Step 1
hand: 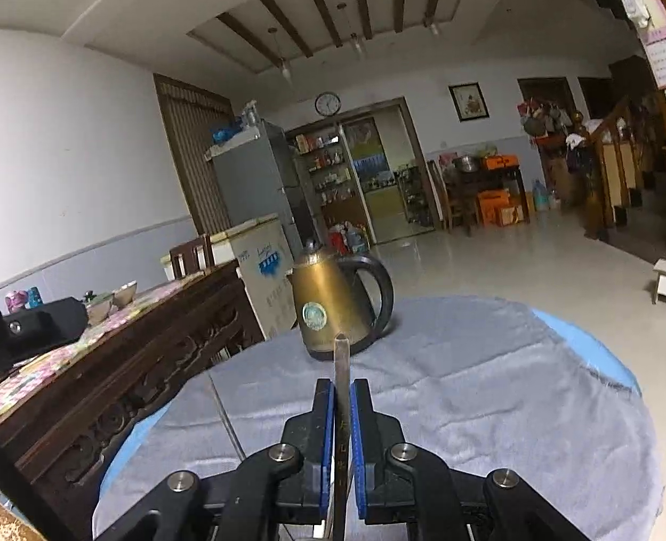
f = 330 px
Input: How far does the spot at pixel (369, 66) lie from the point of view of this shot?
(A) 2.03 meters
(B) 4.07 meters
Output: (B) 4.07 meters
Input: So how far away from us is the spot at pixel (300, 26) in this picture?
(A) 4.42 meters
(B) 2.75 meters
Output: (B) 2.75 meters
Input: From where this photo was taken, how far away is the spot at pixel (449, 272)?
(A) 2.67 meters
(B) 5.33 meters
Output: (A) 2.67 meters
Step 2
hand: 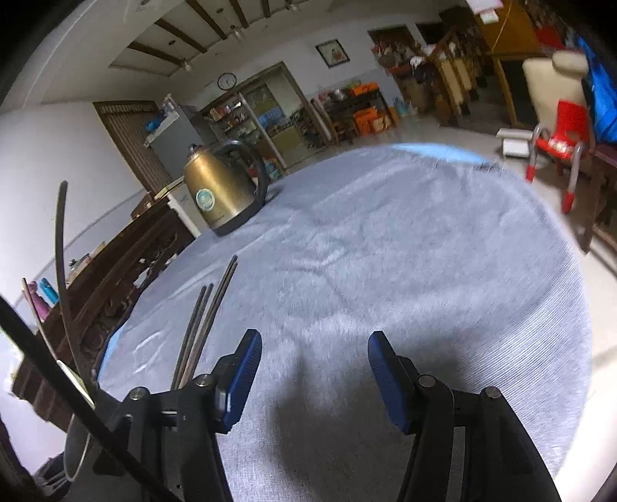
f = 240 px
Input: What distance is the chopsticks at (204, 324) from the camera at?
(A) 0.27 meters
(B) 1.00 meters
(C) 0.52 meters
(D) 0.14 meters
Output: (A) 0.27 meters
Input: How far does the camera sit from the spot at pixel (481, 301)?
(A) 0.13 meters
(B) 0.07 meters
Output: (A) 0.13 meters
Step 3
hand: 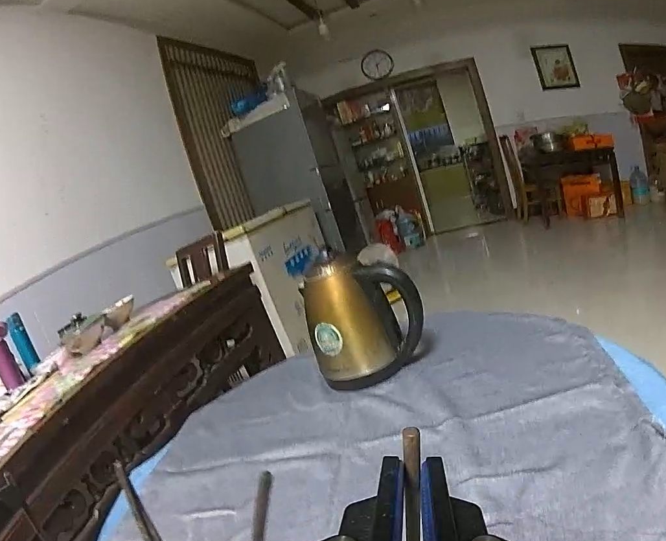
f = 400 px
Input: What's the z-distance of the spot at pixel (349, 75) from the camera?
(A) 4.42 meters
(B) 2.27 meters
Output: (A) 4.42 meters
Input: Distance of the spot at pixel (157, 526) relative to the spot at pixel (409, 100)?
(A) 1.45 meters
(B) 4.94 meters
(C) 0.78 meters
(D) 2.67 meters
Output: (B) 4.94 meters
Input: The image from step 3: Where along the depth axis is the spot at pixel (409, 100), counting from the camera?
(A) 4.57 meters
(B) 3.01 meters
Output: (A) 4.57 meters
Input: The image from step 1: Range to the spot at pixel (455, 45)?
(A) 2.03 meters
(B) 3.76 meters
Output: (B) 3.76 meters
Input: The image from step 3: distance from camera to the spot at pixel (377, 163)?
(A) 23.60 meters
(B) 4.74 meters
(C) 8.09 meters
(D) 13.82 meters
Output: (B) 4.74 meters
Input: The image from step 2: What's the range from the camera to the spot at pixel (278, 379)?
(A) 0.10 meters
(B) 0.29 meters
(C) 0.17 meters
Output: (C) 0.17 meters
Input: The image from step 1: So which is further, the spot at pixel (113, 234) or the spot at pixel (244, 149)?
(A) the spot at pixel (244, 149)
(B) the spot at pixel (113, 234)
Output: (A) the spot at pixel (244, 149)
